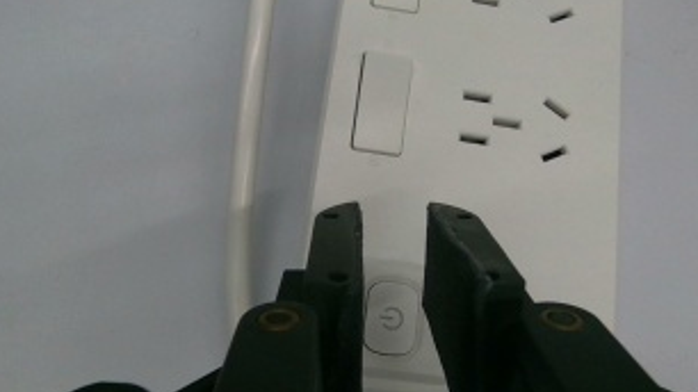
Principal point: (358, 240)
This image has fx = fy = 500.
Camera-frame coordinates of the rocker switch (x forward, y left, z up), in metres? (0.136, -0.007, 0.038)
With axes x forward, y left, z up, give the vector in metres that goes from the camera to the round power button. (0.123, -0.008, -0.019)
